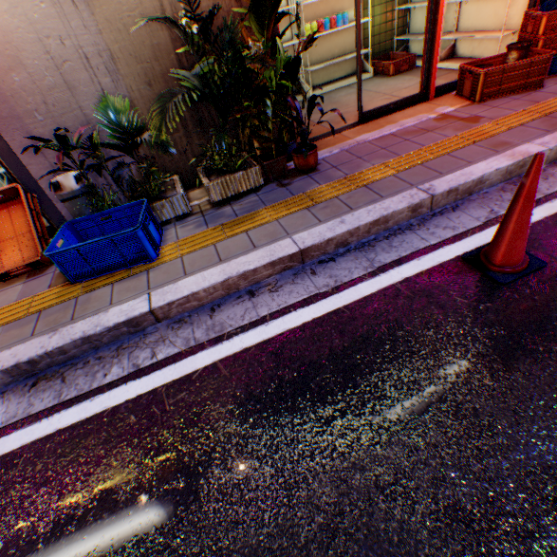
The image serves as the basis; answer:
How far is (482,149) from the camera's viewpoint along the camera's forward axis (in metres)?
3.35

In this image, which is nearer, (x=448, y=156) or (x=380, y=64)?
(x=448, y=156)

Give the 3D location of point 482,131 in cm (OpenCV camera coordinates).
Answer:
(243, -176, 367)

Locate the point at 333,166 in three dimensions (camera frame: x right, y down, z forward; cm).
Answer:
(69, -140, 382)

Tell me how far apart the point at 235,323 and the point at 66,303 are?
5.54 ft

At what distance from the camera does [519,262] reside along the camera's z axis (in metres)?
2.28

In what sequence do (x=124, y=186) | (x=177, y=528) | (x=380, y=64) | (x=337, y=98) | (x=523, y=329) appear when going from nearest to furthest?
(x=177, y=528), (x=523, y=329), (x=124, y=186), (x=337, y=98), (x=380, y=64)

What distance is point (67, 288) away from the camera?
300 centimetres

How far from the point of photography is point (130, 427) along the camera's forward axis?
2.01 metres

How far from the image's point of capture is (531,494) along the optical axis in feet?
4.53

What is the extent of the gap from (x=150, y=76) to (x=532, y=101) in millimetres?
4790

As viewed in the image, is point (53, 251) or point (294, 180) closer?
point (53, 251)

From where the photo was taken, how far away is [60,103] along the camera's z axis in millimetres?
3223

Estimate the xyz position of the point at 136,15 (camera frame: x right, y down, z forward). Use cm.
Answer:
(-144, -265, 304)

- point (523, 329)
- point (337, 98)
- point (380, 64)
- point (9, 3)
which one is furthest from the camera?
point (380, 64)

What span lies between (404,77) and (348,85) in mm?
1127

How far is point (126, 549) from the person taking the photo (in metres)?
1.52

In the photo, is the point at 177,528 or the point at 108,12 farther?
the point at 108,12

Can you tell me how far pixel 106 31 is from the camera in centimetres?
303

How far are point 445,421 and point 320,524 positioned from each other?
0.84 m

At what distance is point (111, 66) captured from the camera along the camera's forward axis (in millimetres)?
3199

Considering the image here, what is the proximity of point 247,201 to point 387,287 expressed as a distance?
197 cm

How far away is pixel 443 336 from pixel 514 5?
6.13 meters
